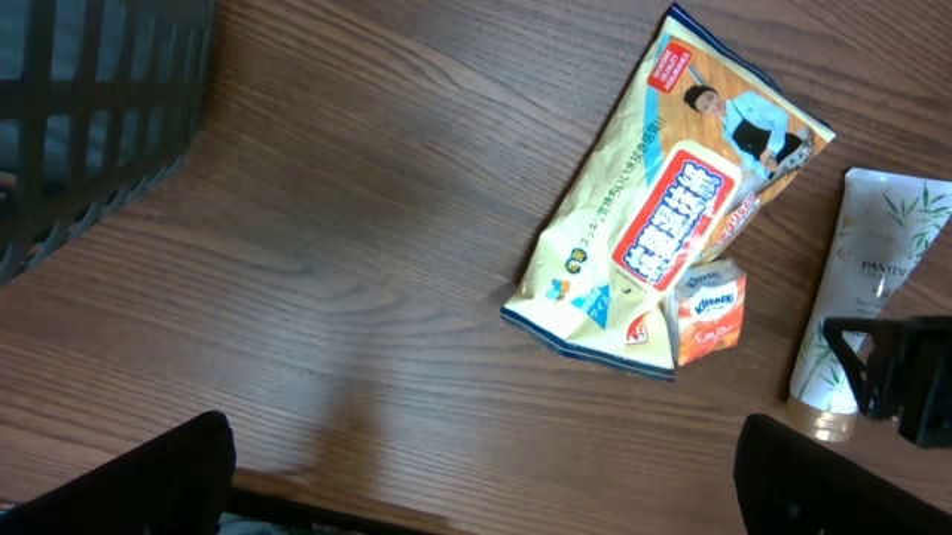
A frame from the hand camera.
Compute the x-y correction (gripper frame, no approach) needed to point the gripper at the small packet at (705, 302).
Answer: Right: 16.2 cm, down: 10.1 cm
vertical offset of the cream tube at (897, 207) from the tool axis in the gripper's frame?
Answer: Down: 3.9 cm
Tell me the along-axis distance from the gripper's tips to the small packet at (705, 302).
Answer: 22.8 cm
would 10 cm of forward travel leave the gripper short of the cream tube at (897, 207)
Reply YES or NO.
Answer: YES
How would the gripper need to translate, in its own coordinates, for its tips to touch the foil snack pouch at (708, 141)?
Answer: Right: 15.4 cm, up: 0.7 cm, forward: 25.6 cm
